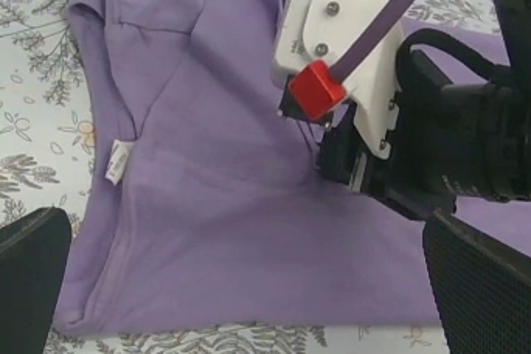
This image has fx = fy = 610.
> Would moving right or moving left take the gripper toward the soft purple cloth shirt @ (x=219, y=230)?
Left
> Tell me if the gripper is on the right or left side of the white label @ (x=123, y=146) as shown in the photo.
Right
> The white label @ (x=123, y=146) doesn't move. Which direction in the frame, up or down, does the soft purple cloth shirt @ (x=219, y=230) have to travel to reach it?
Up
